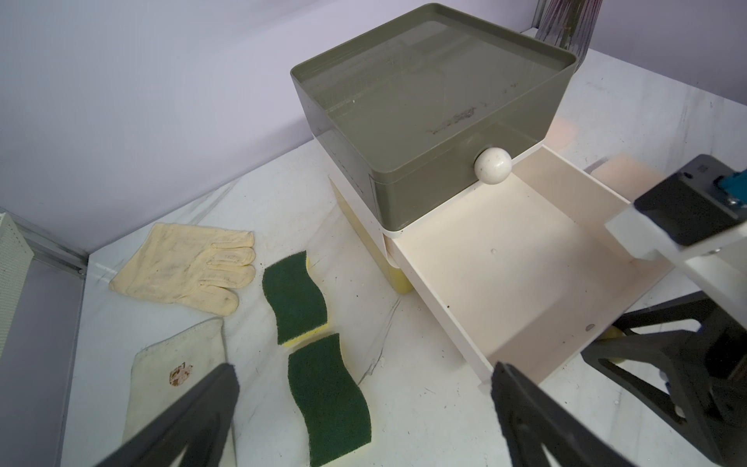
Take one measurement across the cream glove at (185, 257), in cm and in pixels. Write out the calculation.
Physical size ≈ 14.0 cm
Edge pixels: (177, 303), (192, 225)
Size in pixels = √((192 - 177)² + (303 - 225)²) = 79 px
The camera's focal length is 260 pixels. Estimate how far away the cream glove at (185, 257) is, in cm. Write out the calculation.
Distance from the camera = focal length × physical size / size in pixels = 260 × 14.0 / 79 = 46.1 cm
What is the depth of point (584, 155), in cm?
43.4
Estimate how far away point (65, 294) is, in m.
0.464
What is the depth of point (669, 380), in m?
0.143
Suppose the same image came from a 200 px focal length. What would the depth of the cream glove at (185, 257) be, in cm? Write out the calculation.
Distance from the camera = focal length × physical size / size in pixels = 200 × 14.0 / 79 = 35.4 cm
